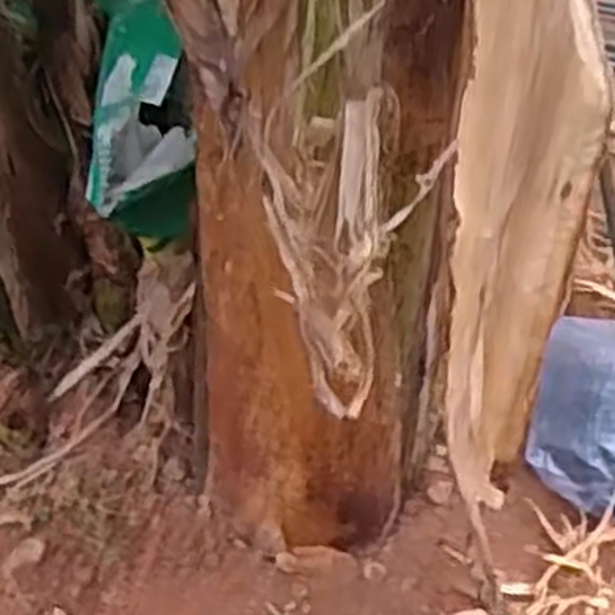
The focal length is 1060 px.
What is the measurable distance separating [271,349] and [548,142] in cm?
25.0

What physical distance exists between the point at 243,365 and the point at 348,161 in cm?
22.7

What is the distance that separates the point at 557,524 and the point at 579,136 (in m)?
0.399

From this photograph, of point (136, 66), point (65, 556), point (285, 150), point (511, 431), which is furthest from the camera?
point (65, 556)

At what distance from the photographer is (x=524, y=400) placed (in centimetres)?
71.8

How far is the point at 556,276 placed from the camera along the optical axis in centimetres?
67.4

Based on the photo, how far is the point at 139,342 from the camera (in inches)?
39.91

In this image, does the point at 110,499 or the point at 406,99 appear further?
the point at 110,499

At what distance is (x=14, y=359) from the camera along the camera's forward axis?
91.8cm

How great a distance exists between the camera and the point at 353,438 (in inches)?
32.44

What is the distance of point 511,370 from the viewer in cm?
70.3

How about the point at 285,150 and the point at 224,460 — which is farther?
the point at 224,460

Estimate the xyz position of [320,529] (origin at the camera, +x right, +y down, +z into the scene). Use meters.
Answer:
(0.010, 0.184, 0.874)

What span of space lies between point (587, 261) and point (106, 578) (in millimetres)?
652

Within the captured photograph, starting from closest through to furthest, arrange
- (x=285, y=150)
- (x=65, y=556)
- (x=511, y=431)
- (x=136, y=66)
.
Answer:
(x=285, y=150) → (x=511, y=431) → (x=136, y=66) → (x=65, y=556)

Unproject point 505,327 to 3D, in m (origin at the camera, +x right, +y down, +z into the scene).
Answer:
(0.128, 0.013, 0.686)

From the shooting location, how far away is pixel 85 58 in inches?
34.80

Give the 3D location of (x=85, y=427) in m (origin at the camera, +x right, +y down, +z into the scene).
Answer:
(-0.205, 0.110, 0.978)

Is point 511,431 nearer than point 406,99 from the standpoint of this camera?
No

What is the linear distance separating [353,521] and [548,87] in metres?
0.414

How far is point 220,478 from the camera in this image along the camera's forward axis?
0.882m

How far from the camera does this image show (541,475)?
883 millimetres

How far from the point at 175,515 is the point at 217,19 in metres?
0.505
